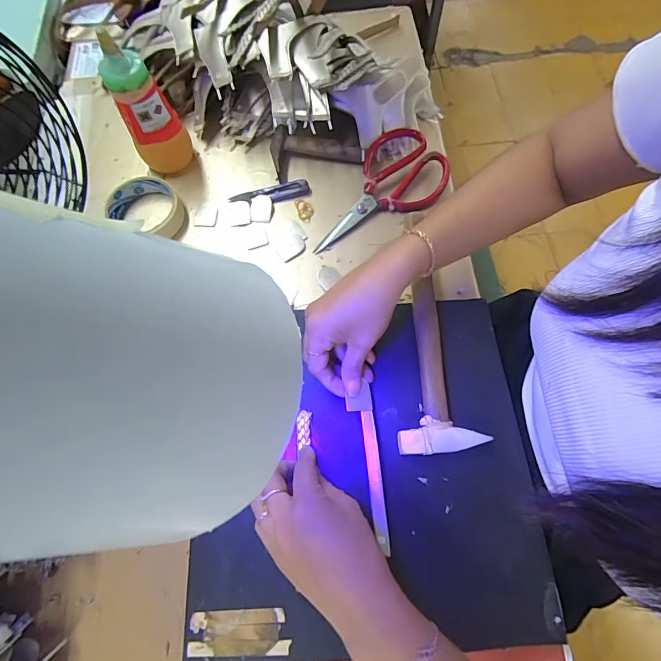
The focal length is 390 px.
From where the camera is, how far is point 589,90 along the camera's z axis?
4.508 feet

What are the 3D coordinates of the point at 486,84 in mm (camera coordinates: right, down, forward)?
(600, -945, 1492)

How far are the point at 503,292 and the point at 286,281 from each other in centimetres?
94.6

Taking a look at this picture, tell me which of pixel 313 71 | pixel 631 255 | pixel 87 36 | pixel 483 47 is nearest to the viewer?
pixel 631 255

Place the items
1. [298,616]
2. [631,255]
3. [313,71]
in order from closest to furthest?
[631,255], [298,616], [313,71]

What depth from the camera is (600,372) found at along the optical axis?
0.22 metres

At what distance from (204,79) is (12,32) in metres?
0.57

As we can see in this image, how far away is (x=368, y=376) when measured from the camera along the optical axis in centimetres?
37.5

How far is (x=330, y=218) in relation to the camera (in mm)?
473

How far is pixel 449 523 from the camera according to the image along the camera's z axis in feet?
1.12

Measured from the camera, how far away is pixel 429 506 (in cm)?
34.5

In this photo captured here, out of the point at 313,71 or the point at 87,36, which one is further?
the point at 87,36

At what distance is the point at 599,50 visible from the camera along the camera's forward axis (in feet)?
4.75

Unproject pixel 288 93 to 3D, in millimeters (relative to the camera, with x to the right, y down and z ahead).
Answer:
(-49, -273, 448)

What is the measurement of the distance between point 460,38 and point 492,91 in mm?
290

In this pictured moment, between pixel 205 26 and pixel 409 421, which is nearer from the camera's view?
pixel 409 421

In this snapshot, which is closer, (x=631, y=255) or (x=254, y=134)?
(x=631, y=255)

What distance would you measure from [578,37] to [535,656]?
2.06 m

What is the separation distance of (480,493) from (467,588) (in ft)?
0.25

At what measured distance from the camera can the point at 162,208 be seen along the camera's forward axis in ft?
1.60

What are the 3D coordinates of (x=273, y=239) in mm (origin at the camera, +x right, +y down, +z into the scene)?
(-68, -109, 465)

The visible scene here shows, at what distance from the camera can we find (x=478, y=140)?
1402 mm

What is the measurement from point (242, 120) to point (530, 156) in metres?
0.35
